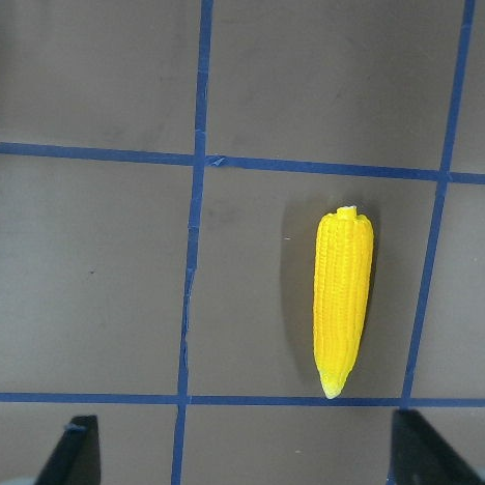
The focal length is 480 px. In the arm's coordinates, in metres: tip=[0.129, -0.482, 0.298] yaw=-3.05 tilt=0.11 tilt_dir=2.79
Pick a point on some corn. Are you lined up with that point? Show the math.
Corn: pixel (343, 253)
Going straight down, the gripper lands at: (189, 263)
Offset right in the image ≈ 0.134 m
Offset up in the image ≈ 0.012 m
Image right, in the arm's axes = (cos(yaw), sin(yaw)) = (cos(-3.05), sin(-3.05)) = (-0.996, -0.091)
Image up, in the arm's axes = (-sin(yaw), cos(yaw)) = (0.091, -0.996)
Move = offset right × image right + offset up × image up = 0.134 × (-0.996, -0.091) + 0.012 × (0.091, -0.996) = (-0.132, -0.024) m
Goal = tip + move = (0.129, -0.482) + (-0.132, -0.024) = (-0.003, -0.506) m
Distance to move = √((-0.132)² + (-0.024)²) = 0.134 m
Lined up (within 0.02 m)? 0.134 ≥ 0.02, so no
